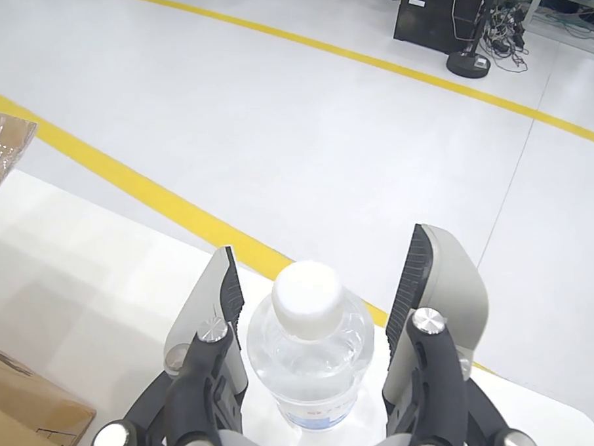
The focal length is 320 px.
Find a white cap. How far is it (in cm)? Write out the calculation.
Position in the image: (307, 293)
Opposite edges: (272, 300), (343, 300)
Size in pixels = 343 - 272 = 71 px
Actual size ≈ 2.5 cm
Depth = focal length × actual size / size in pixels = 320 × 2.5 / 71 = 11.3 cm
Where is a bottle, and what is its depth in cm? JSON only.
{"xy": [318, 374], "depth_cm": 16.0}
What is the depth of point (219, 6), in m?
2.429
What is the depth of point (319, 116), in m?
1.618
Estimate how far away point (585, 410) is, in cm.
85.2
